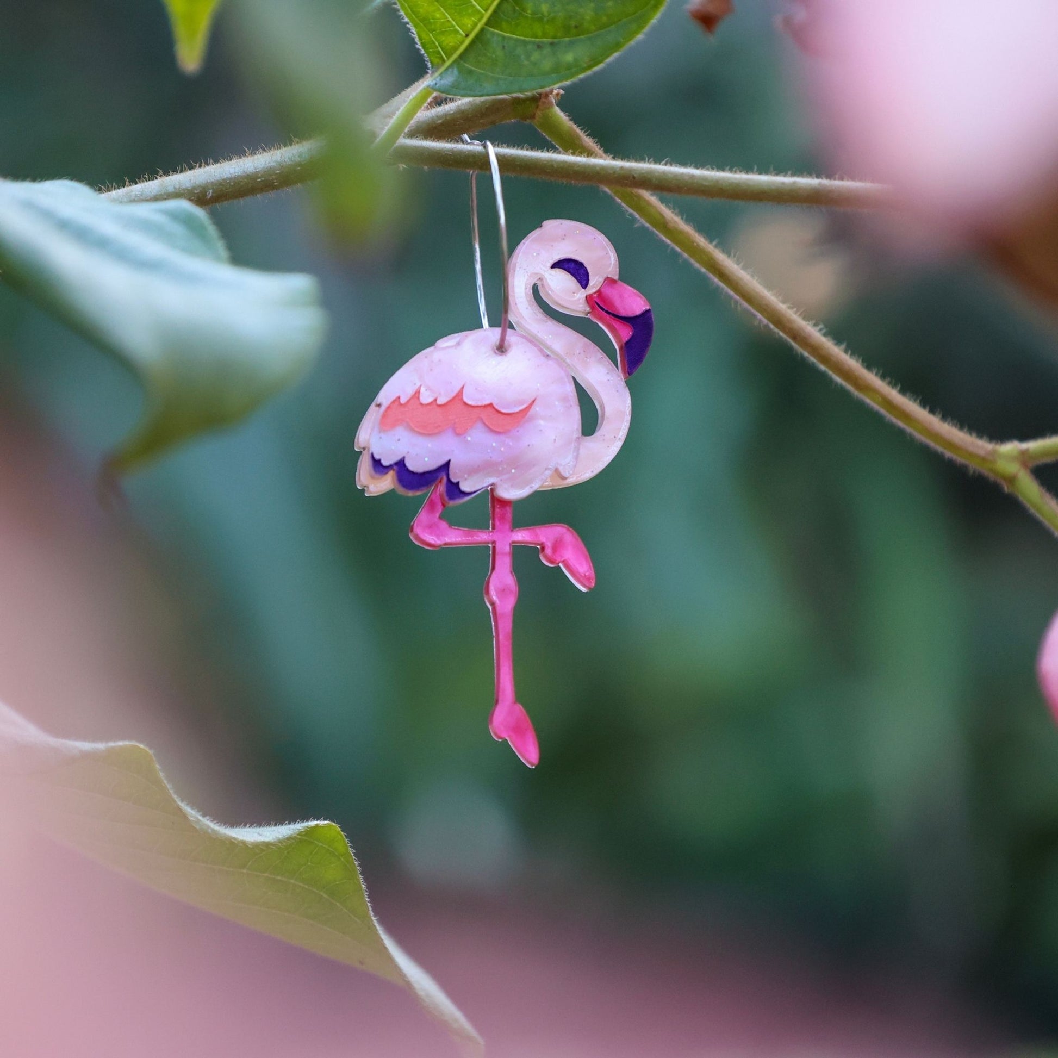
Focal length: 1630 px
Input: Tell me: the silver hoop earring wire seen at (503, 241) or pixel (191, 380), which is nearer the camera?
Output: Pixel (191, 380)
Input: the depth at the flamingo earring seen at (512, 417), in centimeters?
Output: ~16.6 cm
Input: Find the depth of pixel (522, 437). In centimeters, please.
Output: ~16.6 cm
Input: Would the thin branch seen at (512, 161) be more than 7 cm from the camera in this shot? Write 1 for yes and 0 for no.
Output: 1
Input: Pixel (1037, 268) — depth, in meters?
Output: ~0.148 m
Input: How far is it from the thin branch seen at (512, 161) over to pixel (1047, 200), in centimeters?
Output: ~4.9 cm
